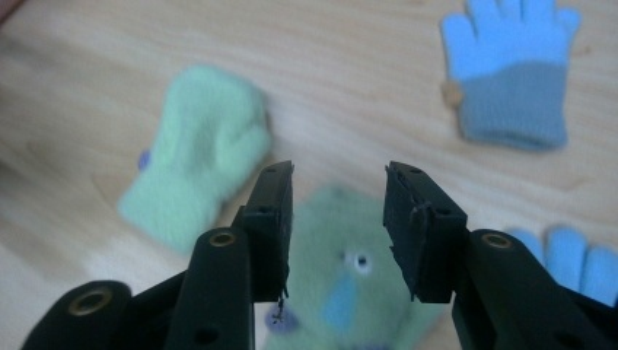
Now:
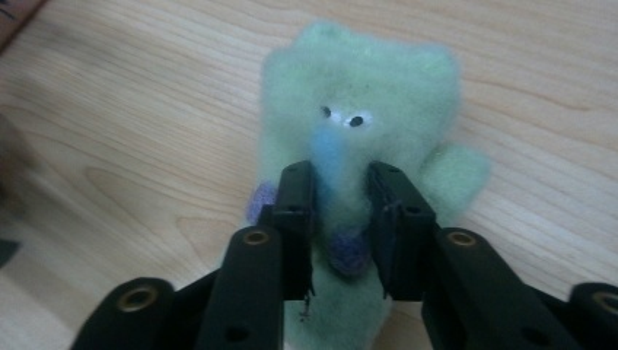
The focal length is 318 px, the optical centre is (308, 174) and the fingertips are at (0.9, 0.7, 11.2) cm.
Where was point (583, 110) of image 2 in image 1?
[373, 97]
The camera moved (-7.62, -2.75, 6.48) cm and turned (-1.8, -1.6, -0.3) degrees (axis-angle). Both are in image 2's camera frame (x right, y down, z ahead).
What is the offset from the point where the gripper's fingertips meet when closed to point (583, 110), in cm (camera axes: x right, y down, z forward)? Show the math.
Match in image 1: (373, 97)
Lens distortion: small
Corrected for the turn = (373, 97) rotated by (1.8, 1.6, 0.3) degrees = (383, 86)
Shift in x = 383 − 583 = -200 px
Pixels from centre = 383 − 308 = 75 px
Depth = (focal length × move right − pixels from centre × move ahead) / shift = (318 × (-7.62) − 75 × 6.48) / (-200) = (-2423.16 − 486) / (-200) = -2909.16 / (-200) = 14.5 cm
Right of the camera ≈ 12.7 cm
Down from the camera ≈ -3.0 cm
Offset = (right, down, depth) − fingertips = (12.7, -3.0, 14.5) − (0.9, 0.7, 11.2) = (11.8, -3.7, 3.3) cm
If I closed now, would that point be between the fingertips? no
